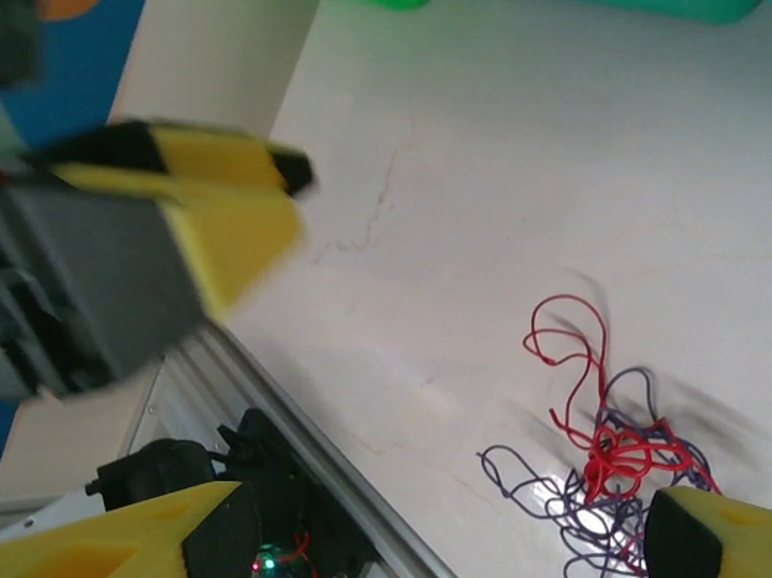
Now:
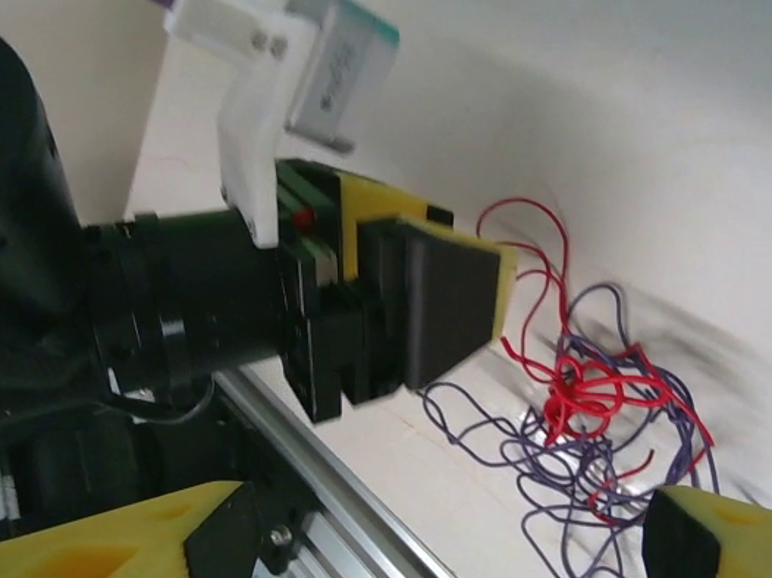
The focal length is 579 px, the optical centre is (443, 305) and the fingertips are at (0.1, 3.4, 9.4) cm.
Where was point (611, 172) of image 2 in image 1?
[642, 277]
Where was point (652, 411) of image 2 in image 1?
[676, 475]
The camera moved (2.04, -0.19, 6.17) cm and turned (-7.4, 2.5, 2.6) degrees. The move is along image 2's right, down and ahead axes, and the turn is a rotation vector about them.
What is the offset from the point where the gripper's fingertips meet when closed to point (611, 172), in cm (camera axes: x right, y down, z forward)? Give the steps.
In image 1: (642, 277)
Lens distortion: small
Corrected for the turn = (642, 277) rotated by (7.4, -2.5, -2.6) degrees = (614, 194)
Parallax in y = 194 - 172 = 22 px
Pixels from centre = 194 - 305 = -111 px
Depth = (focal length * move down - pixels from centre * move ahead) / parallax = (579 * (-0.19) - (-111) * 6.17) / 22 = (-110.01 - (-684.87)) / 22 = 574.86 / 22 = 26.1 cm
Right of the camera = (x - centre x) * depth / focal length = (611 - 443) * 26.1 / 579 = 7.6 cm
Down from the camera = (y - centre y) * depth / focal length = (172 - 305) * 26.1 / 579 = -6.0 cm
Offset = (right, down, depth) - fingertips = (7.6, -6.0, 26.1) - (0.1, 3.4, 9.4) = (7.5, -9.4, 16.7) cm
Between the fingers? no
